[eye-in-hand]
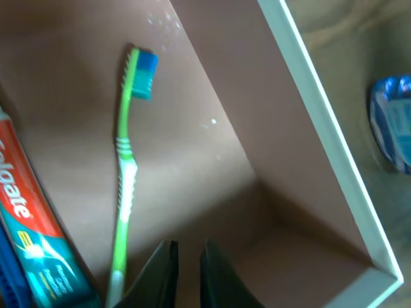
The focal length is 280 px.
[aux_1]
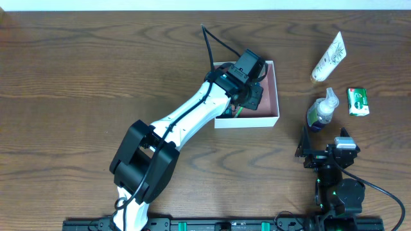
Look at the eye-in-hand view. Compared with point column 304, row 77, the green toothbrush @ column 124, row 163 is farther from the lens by 54 millimetres.
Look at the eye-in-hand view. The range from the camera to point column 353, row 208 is 130 millimetres.
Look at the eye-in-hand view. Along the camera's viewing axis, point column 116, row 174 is 176 millimetres out.
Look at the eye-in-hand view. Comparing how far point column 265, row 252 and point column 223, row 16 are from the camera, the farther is point column 265, row 252.
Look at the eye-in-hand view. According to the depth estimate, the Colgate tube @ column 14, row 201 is 141 millimetres from the camera.
